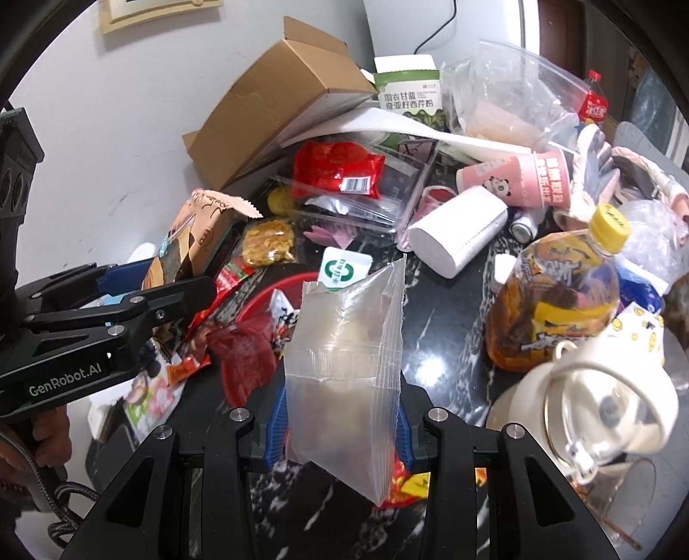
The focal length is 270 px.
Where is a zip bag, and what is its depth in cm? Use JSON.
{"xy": [345, 371], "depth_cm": 8.1}
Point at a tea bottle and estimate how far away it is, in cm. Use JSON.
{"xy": [556, 302], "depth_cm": 13.5}
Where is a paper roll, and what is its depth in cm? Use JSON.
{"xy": [457, 233], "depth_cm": 28.5}
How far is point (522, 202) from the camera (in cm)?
29.3
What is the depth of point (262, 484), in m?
0.228
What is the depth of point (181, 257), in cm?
12.7
